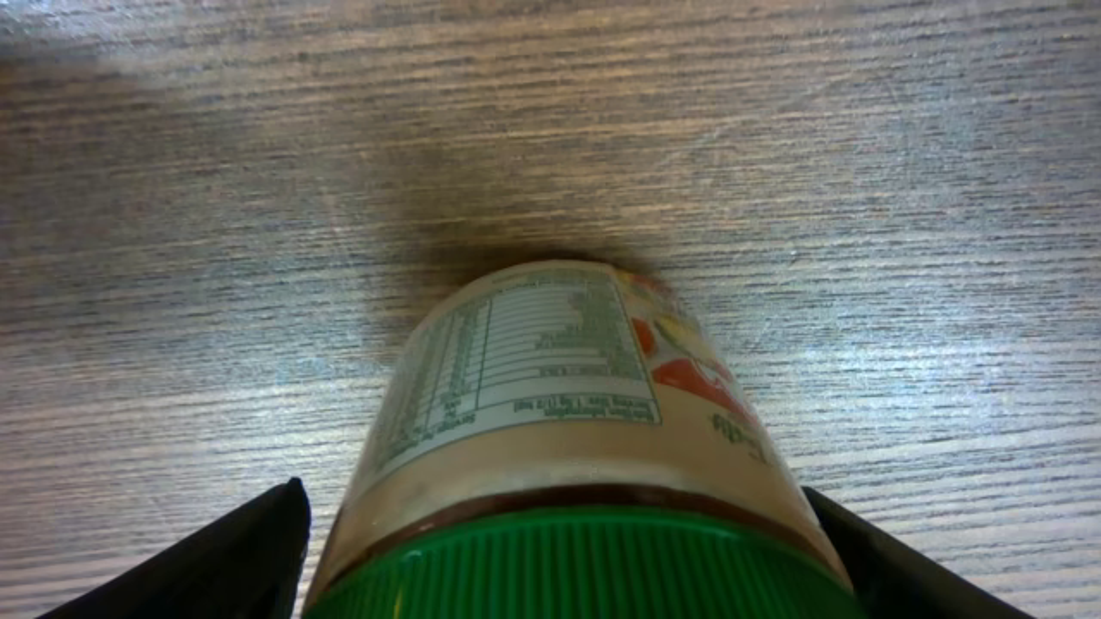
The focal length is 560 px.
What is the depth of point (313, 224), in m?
0.101
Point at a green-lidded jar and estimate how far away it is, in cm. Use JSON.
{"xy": [575, 490], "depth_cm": 5.4}
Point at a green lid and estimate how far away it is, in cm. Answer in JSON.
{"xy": [575, 561], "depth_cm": 4.9}
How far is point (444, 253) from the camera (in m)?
0.104
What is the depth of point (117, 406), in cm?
11.8
